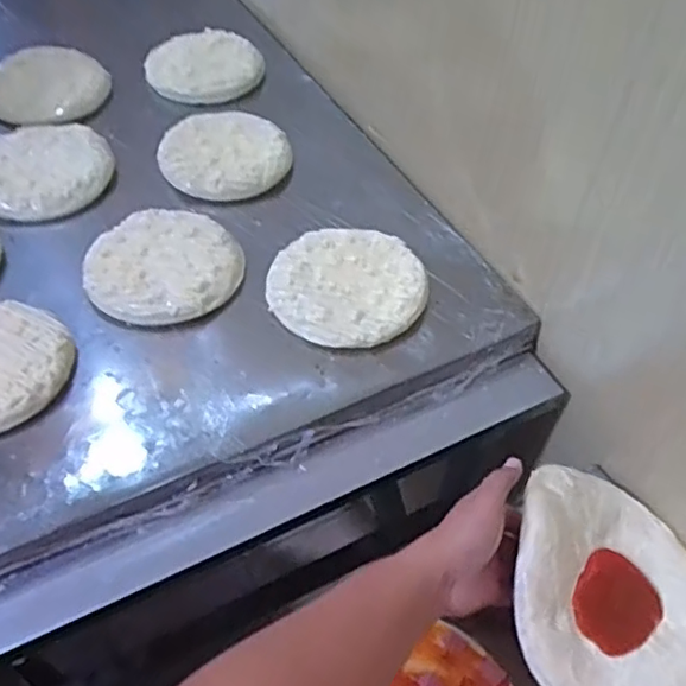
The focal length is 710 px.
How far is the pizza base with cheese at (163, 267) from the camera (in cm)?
69.0
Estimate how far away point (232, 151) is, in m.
0.801
